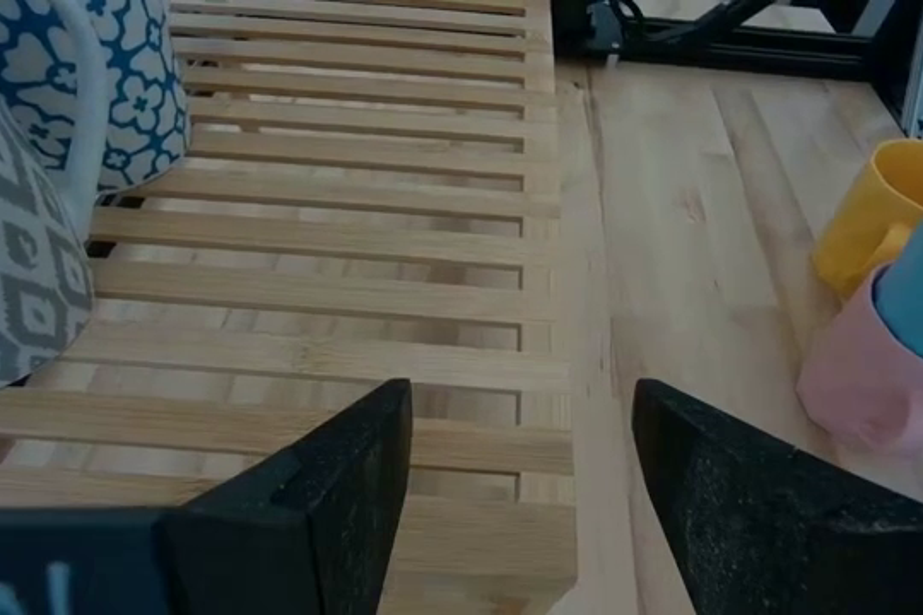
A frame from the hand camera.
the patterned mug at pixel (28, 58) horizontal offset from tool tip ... Left: 140 millimetres
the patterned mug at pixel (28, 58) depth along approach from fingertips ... 74 millimetres
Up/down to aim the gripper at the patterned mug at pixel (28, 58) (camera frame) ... Up
